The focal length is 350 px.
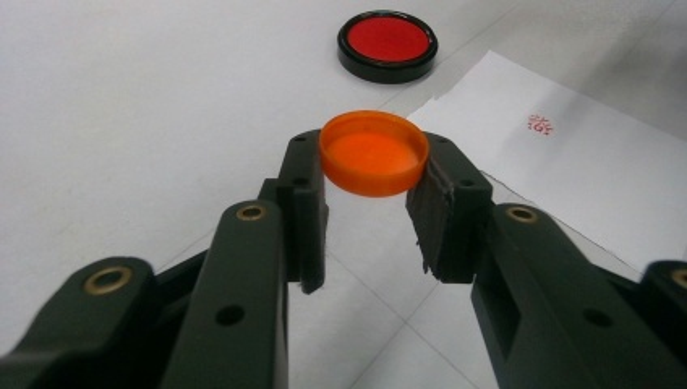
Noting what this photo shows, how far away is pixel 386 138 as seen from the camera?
0.088m

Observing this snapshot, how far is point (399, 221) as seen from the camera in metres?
0.174

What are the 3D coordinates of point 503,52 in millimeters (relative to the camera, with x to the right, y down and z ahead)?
(117, -105, 257)

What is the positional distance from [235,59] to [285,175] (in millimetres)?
197

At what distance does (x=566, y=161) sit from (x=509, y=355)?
176 mm

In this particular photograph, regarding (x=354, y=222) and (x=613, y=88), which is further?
(x=613, y=88)

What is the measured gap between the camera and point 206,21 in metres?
0.268

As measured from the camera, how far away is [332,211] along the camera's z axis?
0.176 meters

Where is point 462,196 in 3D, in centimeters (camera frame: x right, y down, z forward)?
(2.4, 0.0, 7.1)

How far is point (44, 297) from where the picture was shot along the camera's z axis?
14.7cm

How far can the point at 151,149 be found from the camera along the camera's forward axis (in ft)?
0.637

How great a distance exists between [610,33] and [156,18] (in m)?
0.356

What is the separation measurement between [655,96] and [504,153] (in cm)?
12.9

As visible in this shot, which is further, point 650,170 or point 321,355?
point 650,170

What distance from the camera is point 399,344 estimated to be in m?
0.141

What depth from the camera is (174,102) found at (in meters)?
0.216

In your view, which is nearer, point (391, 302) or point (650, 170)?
point (391, 302)

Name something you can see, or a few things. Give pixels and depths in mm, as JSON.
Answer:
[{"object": "orange cap", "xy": [373, 154], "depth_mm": 83}]
